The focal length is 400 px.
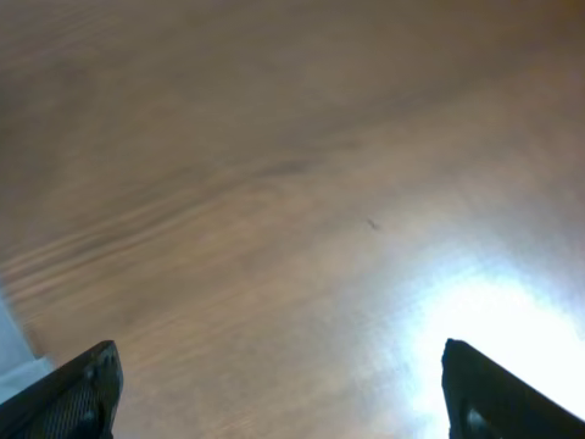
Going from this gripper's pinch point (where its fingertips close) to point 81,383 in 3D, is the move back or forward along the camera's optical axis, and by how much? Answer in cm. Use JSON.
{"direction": "back", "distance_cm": 2.0}

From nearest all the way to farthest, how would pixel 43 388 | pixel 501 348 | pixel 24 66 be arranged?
pixel 43 388 → pixel 24 66 → pixel 501 348

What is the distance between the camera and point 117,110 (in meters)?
0.32

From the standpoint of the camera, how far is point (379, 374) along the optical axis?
1.135ft

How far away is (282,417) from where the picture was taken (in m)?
0.34

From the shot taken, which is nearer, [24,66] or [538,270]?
[24,66]

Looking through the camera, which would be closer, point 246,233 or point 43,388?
point 43,388

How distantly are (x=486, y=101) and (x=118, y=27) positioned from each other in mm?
325

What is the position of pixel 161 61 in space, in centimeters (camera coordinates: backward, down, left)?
(-32.7, -13.3, 11.1)

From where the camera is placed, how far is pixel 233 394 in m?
0.33

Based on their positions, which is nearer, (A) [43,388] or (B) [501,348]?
(A) [43,388]

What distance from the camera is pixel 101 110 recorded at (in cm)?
32.2

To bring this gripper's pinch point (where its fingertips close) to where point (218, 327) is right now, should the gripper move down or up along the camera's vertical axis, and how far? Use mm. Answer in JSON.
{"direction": "down", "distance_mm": 57}

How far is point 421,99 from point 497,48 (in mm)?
85

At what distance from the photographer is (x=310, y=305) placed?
34.0 cm

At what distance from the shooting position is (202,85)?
0.33 meters

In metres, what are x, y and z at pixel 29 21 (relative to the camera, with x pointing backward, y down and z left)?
(-0.316, -0.166, 0.220)

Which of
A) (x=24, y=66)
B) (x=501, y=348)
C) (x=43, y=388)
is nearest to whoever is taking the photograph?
(x=43, y=388)

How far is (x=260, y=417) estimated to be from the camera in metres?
0.34

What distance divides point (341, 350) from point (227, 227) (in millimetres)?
144

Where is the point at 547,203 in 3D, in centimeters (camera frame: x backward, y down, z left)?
(-36.2, -1.5, -22.7)

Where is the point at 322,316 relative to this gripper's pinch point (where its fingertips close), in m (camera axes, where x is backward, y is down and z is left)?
(-0.246, 0.048, -0.030)

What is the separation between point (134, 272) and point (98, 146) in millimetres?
109

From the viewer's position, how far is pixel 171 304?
12.89 inches

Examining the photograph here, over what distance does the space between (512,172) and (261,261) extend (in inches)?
9.28

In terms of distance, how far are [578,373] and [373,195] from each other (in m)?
0.24

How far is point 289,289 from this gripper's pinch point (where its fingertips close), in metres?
0.24
